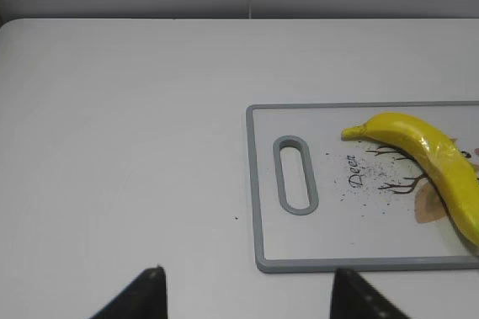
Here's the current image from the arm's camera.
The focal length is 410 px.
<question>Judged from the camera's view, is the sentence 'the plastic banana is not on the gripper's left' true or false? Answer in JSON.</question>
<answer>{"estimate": "true"}</answer>
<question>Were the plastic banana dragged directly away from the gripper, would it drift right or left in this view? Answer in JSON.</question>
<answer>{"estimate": "right"}</answer>
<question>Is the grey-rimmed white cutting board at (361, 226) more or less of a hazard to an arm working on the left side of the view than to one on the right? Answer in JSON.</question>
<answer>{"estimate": "less"}</answer>
